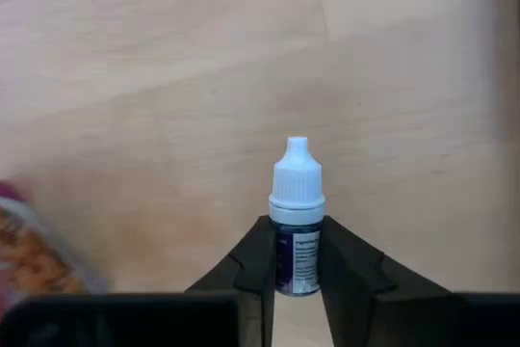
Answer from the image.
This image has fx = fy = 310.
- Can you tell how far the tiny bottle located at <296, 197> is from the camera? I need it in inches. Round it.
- 4 inches.
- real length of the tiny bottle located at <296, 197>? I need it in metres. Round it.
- 0.05 metres.
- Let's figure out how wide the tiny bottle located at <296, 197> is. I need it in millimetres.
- 16 millimetres.
